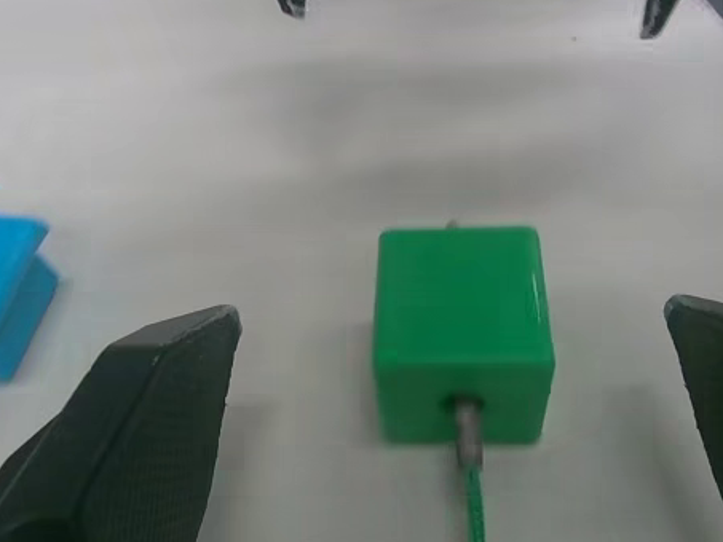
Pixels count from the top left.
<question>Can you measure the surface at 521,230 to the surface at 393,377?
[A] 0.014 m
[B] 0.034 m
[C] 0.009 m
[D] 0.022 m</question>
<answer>[B]</answer>
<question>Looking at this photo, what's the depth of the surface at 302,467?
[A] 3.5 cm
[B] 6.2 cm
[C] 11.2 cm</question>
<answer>[C]</answer>
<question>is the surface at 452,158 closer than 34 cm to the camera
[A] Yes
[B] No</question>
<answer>[A]</answer>
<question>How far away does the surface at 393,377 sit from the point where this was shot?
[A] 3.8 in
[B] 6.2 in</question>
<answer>[A]</answer>
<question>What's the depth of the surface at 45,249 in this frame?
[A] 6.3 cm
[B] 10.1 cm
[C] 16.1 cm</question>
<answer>[C]</answer>
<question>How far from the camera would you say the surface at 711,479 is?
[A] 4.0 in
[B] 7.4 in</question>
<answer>[A]</answer>
